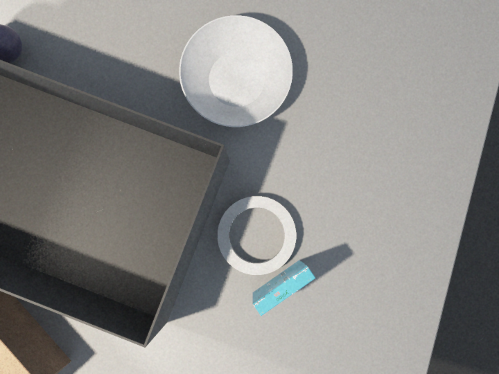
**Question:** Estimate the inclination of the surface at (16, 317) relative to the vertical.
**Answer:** 0 deg.

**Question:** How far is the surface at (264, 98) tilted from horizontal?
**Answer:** 48 deg.

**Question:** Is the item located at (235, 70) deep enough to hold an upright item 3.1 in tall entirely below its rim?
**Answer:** Nope.

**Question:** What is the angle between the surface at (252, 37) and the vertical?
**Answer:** 39 deg.

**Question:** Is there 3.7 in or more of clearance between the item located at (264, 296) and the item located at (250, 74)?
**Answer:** Yep.

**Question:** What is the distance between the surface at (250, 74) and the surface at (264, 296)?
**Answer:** 12.5 in.

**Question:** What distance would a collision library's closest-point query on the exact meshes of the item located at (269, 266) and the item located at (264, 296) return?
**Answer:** 0.3 in.

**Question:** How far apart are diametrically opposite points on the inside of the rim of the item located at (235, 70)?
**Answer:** 5.8 in.

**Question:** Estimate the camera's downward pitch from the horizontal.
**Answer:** 86 deg.

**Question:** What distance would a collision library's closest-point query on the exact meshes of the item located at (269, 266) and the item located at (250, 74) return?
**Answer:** 3.8 in.

